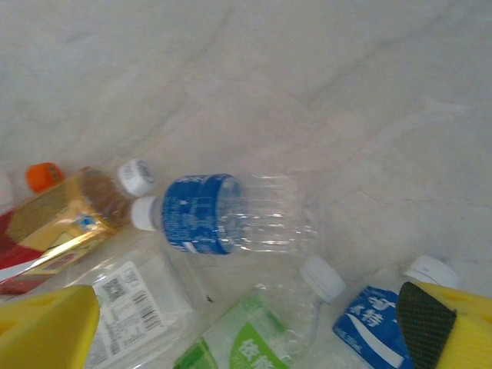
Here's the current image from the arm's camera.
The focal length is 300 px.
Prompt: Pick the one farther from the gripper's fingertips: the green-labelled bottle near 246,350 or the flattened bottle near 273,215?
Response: the flattened bottle

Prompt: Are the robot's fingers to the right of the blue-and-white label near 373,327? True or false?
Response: false

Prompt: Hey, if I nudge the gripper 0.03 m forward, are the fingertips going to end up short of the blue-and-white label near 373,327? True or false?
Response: true

